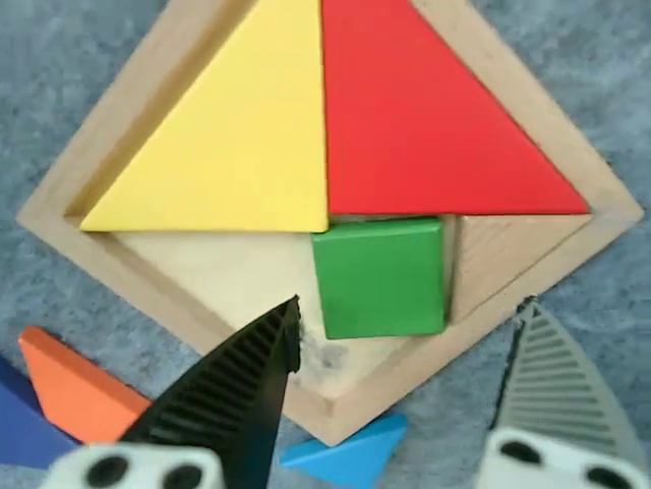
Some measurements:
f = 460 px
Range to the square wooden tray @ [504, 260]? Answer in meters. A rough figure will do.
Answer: From the lens, the square wooden tray @ [504, 260] is about 0.12 m away.
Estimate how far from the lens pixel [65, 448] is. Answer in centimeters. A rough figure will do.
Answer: In this image, the depth of pixel [65, 448] is roughly 16 cm.
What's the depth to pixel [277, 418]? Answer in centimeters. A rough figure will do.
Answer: From where the picture was taken, pixel [277, 418] is about 11 cm away.
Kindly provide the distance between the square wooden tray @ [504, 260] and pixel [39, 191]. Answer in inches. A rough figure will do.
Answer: distance from the square wooden tray @ [504, 260] to pixel [39, 191] is roughly 5 in
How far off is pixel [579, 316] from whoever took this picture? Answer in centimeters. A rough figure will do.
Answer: Pixel [579, 316] is at a depth of 14 cm.
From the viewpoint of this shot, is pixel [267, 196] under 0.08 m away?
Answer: no
